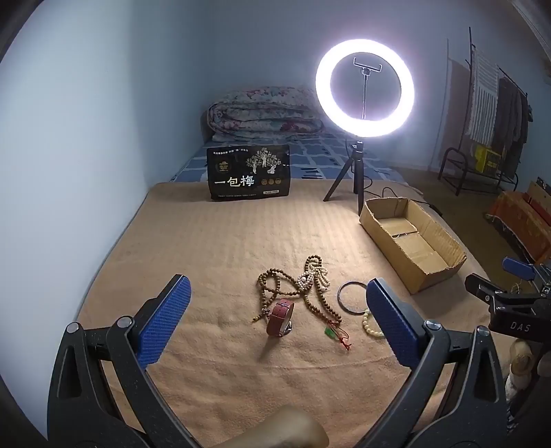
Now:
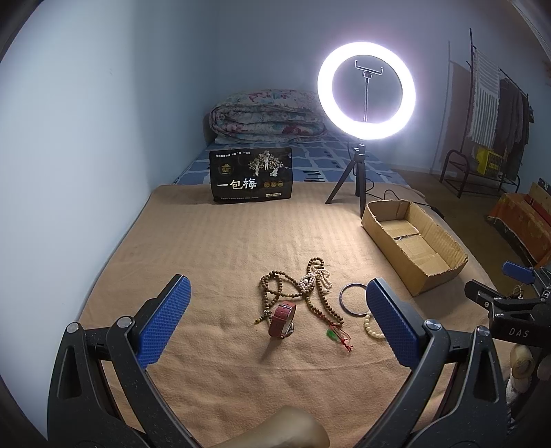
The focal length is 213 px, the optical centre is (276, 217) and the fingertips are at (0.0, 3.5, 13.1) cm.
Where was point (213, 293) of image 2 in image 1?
[210, 291]
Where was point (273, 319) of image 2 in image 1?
[271, 318]
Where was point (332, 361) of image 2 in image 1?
[331, 359]
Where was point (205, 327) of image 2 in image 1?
[202, 325]
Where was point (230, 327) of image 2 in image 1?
[228, 325]
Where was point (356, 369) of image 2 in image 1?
[355, 368]
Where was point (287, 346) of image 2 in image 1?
[285, 344]
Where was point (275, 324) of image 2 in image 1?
[273, 322]
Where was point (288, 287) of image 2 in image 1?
[286, 285]
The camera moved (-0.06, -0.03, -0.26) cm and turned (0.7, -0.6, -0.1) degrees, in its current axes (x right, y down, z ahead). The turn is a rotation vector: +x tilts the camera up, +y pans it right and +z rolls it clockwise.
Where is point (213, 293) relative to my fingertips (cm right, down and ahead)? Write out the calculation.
Match in image 1: (210, 291)
Lens distortion: small
With the camera's turn undone = (210, 291) rotated by (-0.7, 0.6, 0.1) degrees = (212, 294)
Parallax in x = 212 − 213 = -1 px, too small to triangulate
Depth by eye ≈ 35.2 cm
Right of the camera ≈ -11.3 cm
Down from the camera ≈ 13.7 cm
From the fingertips = (right, down, depth) − fingertips = (-11.3, 13.7, 35.2) − (0.0, 3.5, 13.1) = (-11.3, 10.2, 22.1) cm
Between the fingers? no
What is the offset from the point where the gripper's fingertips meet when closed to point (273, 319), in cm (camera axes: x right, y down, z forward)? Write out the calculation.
Match in image 1: (271, 318)
Lens distortion: small
With the camera's turn undone = (271, 318) rotated by (-0.7, 0.6, 0.1) degrees = (273, 321)
Parallax in y = 321 − 319 = 2 px, too small to triangulate
Depth by eye ≈ 26.7 cm
Right of the camera ≈ -0.4 cm
Down from the camera ≈ 14.1 cm
From the fingertips = (right, down, depth) − fingertips = (-0.4, 14.1, 26.7) − (0.0, 3.5, 13.1) = (-0.4, 10.6, 13.6) cm
Between the fingers? no
